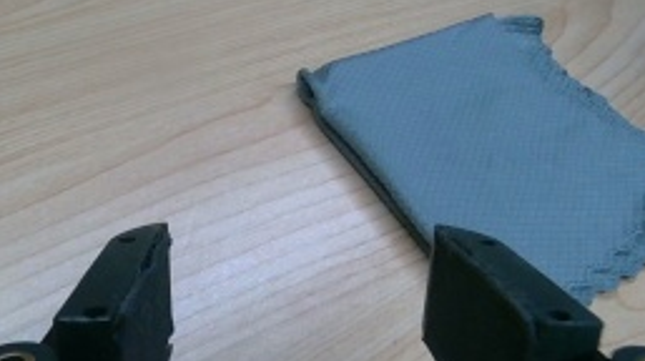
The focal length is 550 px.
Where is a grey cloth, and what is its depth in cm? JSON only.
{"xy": [490, 149], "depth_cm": 20.7}
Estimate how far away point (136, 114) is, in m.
0.19
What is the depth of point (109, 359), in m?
0.07
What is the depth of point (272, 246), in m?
0.17
